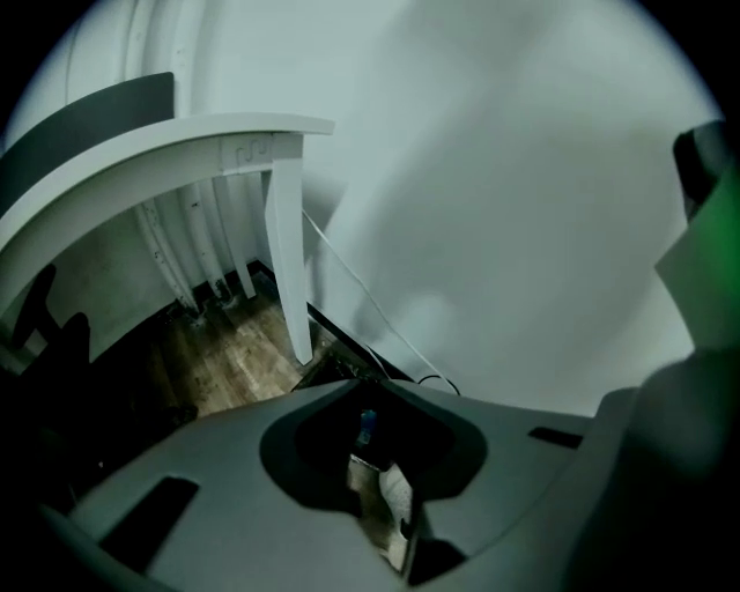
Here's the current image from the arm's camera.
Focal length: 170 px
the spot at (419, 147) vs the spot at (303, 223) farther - The spot at (303, 223)
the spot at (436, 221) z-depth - 31.3 cm
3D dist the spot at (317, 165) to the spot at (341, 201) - 12.6 cm
